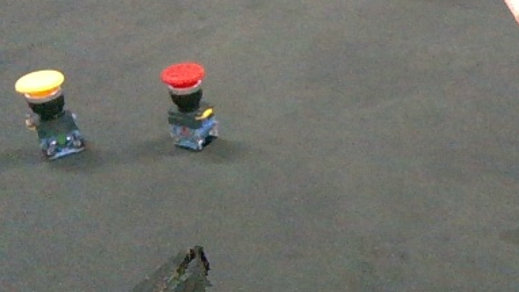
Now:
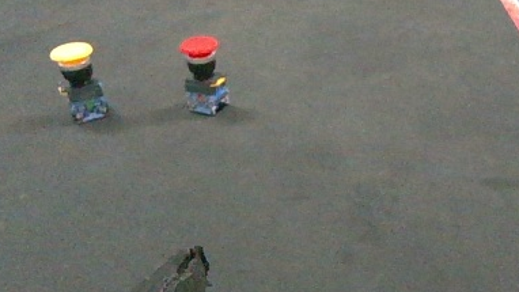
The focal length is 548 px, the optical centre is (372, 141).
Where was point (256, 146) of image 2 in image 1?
[246, 188]
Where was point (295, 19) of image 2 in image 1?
[293, 35]
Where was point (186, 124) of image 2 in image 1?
[169, 161]
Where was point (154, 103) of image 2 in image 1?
[135, 136]
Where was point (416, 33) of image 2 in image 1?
[423, 51]
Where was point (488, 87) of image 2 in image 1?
[504, 115]
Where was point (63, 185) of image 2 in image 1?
[24, 238]
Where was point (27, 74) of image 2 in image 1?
out of view
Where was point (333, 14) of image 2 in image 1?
[334, 29]
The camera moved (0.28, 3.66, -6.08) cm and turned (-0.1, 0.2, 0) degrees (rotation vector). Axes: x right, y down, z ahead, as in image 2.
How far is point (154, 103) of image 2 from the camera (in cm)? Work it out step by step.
In image 1: (135, 136)
Lens distortion: small
With the camera's turn undone = (135, 136) rotated by (0.1, -0.2, 0) degrees = (133, 135)
Shift in y = 135 - 103 = 32 px
Pixels from centre = 135 - 141 = -6 px
Depth = (focal length * move down - pixels from centre * move ahead) / shift = (548 * 3.66 - (-6) * (-6.08)) / 32 = (2005.68 - 36.48) / 32 = 1969.2 / 32 = 61.5 cm
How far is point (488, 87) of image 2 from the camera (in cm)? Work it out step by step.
In image 1: (504, 115)
Lens distortion: small
With the camera's turn undone = (504, 115) rotated by (0.1, -0.2, 0) degrees = (502, 114)
Shift in y = 114 - 87 = 27 px
Pixels from centre = 114 - 141 = -27 px
Depth = (focal length * move down - pixels from centre * move ahead) / shift = (548 * 3.66 - (-27) * (-6.08)) / 27 = (2005.68 - 164.16) / 27 = 1841.52 / 27 = 68.2 cm
